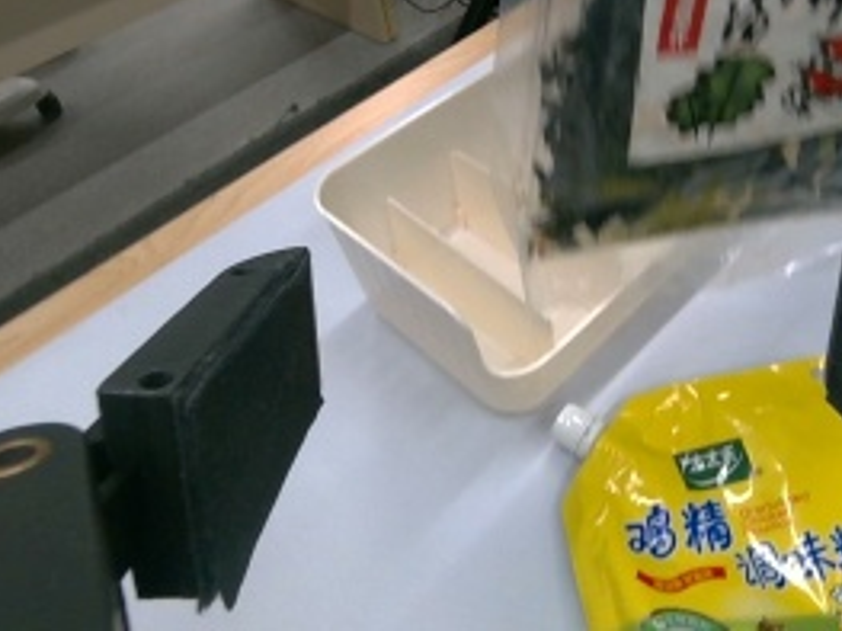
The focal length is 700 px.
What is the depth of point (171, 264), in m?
0.443
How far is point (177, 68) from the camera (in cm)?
177.4
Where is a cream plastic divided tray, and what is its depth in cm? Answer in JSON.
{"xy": [417, 196], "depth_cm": 40.1}
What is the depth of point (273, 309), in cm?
8.3
